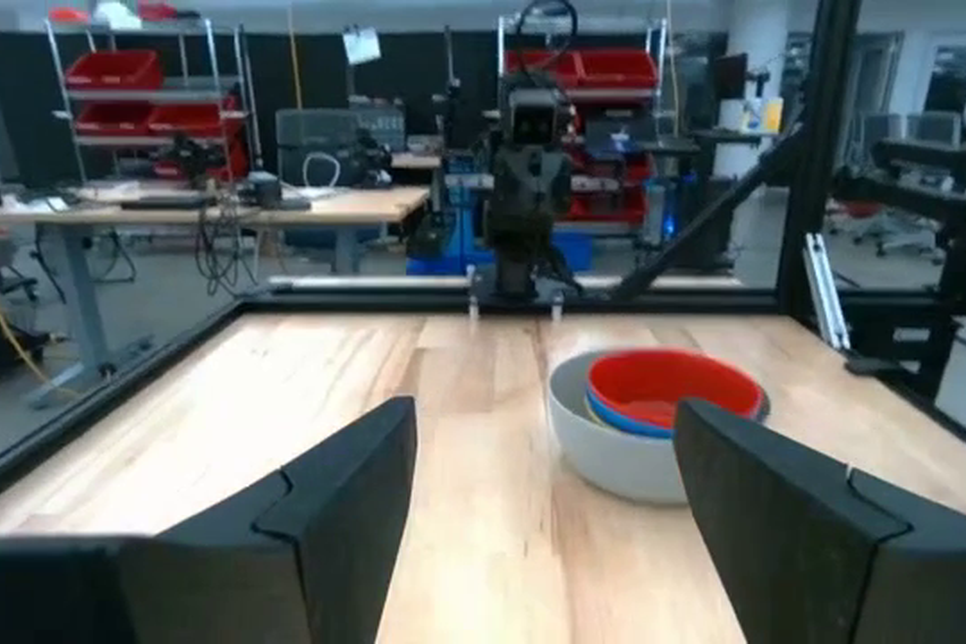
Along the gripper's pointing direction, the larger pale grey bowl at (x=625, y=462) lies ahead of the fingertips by twenty-three centimetres.
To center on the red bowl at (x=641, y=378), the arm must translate right.
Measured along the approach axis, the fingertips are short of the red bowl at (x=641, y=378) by thirty-two centimetres.
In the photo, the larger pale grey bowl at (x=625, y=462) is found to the right of the gripper.
